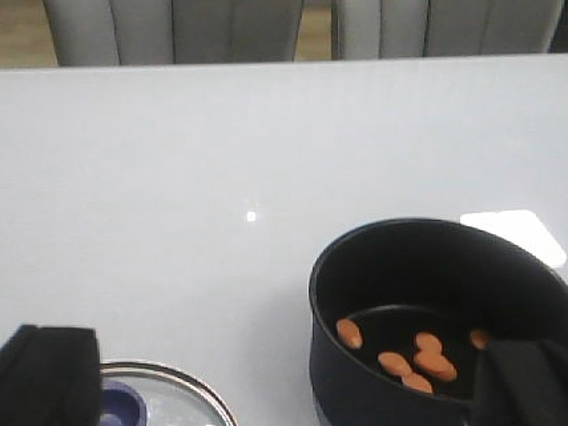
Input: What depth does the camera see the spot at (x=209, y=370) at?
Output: 0.461 metres
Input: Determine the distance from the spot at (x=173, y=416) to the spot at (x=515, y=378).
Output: 0.375 metres
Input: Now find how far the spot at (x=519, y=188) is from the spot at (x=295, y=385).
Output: 0.363 metres
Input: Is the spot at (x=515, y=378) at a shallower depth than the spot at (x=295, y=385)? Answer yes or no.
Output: Yes
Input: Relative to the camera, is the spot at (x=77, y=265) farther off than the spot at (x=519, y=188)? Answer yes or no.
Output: No
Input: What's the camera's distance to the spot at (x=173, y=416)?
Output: 0.430 metres
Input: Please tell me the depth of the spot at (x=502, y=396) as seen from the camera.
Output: 0.087 metres
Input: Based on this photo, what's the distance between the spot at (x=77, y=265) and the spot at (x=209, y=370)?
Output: 0.165 metres
